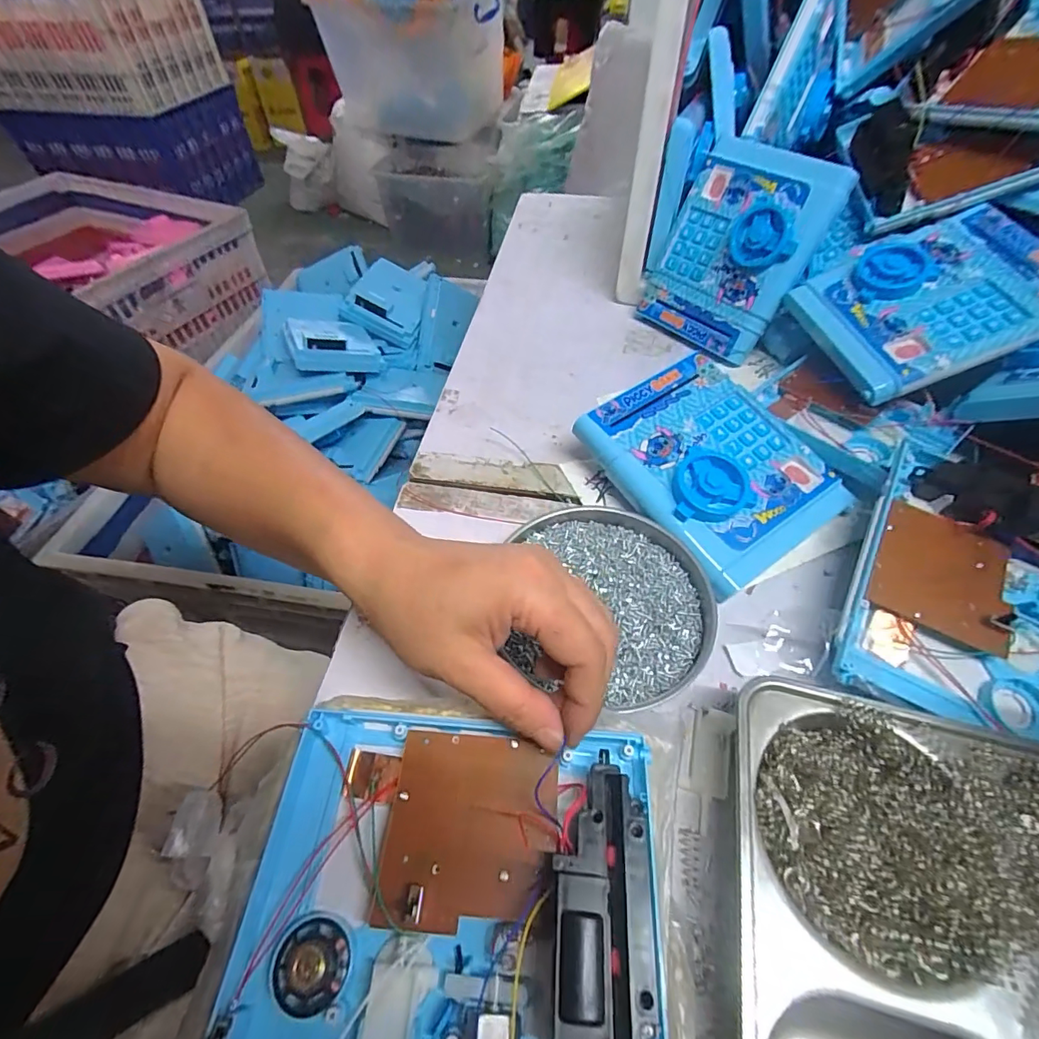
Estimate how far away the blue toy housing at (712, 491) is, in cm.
35.8
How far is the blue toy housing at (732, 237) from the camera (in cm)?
46.0
